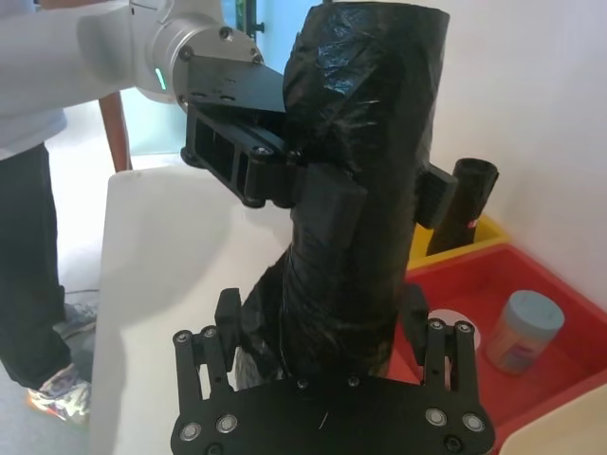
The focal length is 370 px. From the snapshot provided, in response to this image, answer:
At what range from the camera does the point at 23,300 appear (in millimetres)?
911

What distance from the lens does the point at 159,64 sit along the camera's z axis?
0.749 feet

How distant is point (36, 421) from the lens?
104.0 cm

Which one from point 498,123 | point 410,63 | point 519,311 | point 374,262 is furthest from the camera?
point 498,123

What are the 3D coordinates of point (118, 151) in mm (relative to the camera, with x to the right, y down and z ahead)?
(-411, -167, 813)

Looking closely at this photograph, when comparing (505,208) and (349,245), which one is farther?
(505,208)

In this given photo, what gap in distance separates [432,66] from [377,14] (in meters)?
0.021

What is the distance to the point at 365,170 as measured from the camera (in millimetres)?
107

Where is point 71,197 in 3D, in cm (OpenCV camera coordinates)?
(-122.7, -15.5, 194.0)

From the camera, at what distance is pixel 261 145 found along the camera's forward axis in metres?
0.112

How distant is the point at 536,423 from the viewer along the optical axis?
0.901ft

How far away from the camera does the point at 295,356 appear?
14.0cm

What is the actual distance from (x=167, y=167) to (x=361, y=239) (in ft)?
2.134

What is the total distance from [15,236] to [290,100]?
961 mm

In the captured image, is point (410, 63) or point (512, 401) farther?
point (512, 401)

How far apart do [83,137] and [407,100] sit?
277.7 cm

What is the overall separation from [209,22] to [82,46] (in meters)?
0.116

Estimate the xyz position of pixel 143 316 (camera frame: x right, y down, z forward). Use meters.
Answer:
(-0.189, 0.104, 0.433)

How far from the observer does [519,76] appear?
444 mm

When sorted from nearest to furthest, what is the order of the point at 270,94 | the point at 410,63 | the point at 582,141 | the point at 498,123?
the point at 410,63 → the point at 270,94 → the point at 582,141 → the point at 498,123

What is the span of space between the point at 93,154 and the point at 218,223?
2099mm

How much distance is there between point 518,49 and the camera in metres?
0.438

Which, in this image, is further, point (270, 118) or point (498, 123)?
point (498, 123)
